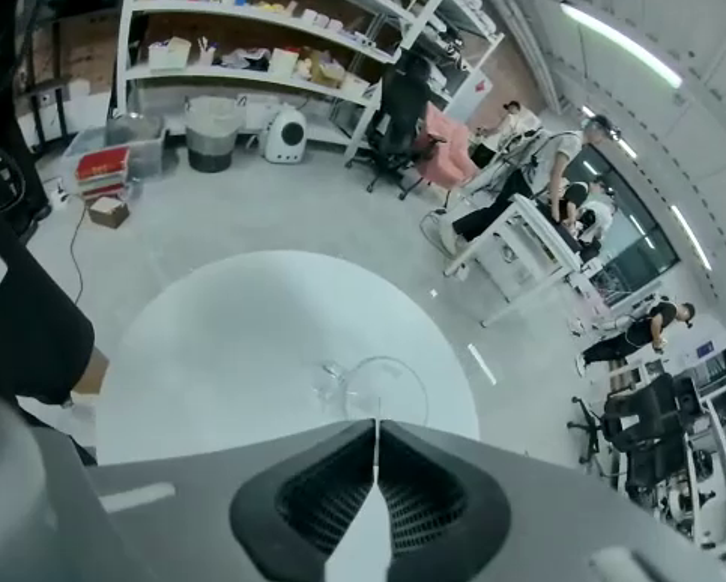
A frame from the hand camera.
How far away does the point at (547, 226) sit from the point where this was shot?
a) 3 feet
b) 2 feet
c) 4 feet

c

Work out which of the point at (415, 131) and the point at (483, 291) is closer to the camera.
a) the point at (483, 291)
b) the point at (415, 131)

b

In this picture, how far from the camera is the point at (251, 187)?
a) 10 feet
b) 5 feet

b

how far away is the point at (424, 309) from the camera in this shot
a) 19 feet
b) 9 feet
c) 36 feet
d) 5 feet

d

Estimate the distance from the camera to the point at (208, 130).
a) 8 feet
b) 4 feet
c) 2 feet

b

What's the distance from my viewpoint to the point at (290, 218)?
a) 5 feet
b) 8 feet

a

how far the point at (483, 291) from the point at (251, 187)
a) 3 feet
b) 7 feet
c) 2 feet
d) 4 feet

b

